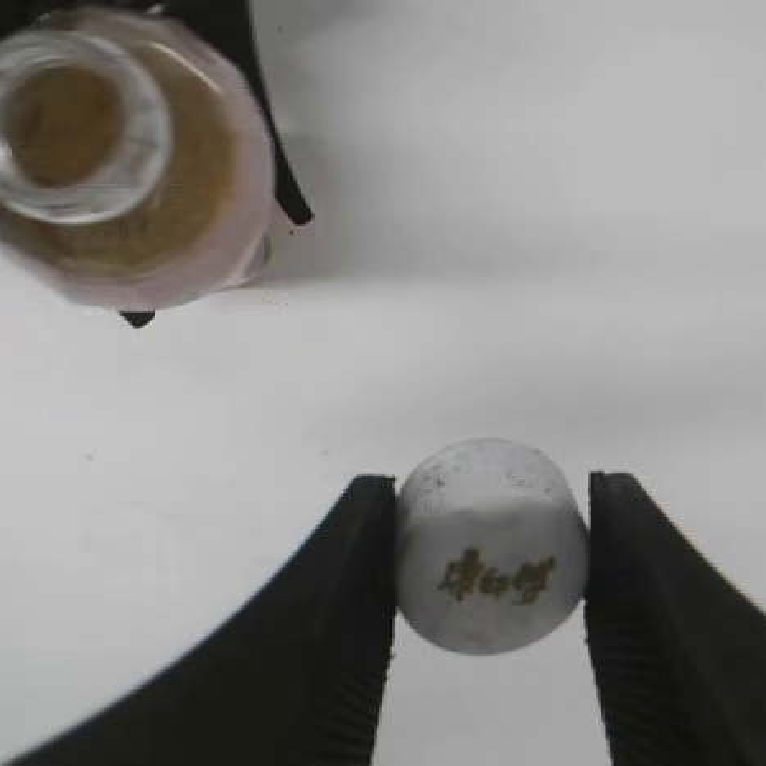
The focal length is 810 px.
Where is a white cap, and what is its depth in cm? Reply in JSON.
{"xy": [491, 549], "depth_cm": 10.7}
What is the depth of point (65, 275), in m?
0.169
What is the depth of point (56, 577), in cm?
32.5
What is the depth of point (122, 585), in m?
0.330
